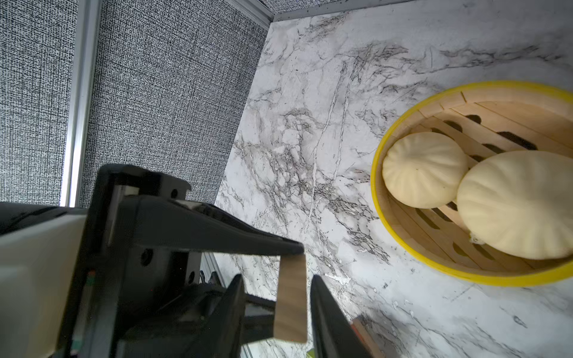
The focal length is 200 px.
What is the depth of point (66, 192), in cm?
53.6
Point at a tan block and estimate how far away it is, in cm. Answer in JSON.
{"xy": [291, 300], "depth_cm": 8.9}
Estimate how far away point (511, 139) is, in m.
0.182
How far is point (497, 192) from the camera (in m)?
0.149
